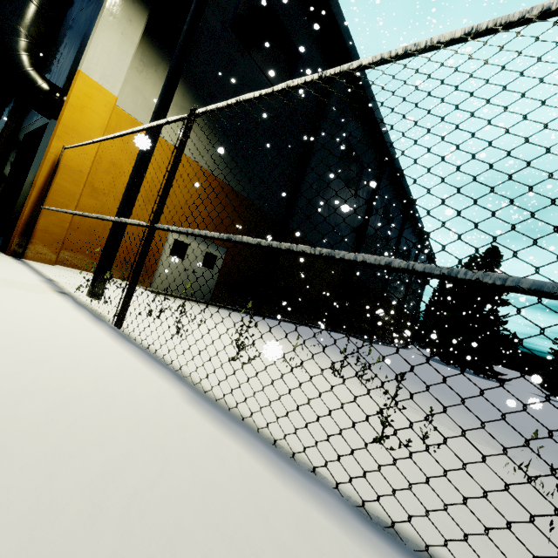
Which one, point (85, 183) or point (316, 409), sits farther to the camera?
point (85, 183)

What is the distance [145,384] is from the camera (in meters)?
2.17

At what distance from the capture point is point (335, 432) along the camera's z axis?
2.40 m

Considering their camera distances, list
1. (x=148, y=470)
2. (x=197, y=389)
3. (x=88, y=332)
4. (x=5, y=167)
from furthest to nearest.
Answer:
1. (x=5, y=167)
2. (x=88, y=332)
3. (x=197, y=389)
4. (x=148, y=470)

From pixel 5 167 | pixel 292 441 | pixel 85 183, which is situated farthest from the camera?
pixel 5 167

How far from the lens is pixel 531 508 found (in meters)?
2.16

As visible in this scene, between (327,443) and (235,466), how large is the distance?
0.90m

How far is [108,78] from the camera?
7.54m

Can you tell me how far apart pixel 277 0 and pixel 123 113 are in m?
9.15

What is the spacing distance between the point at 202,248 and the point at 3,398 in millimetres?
10591

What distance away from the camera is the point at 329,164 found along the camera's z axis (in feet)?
58.1

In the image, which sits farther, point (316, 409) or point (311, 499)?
point (316, 409)

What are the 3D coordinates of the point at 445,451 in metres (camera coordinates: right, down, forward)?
(1.65, 1.72, 2.78)

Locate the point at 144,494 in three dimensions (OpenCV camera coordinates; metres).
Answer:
(-0.56, 0.90, 1.16)

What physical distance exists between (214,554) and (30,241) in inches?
341

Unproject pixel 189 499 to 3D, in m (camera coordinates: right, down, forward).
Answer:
(-0.39, 0.97, 1.22)

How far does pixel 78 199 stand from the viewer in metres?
7.59

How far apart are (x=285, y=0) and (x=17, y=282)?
10494 millimetres

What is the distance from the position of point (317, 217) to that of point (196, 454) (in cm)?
1737

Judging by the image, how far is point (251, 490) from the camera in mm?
1381

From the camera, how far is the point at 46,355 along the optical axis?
2.12m

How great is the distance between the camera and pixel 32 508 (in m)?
0.98

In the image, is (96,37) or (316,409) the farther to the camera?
(96,37)
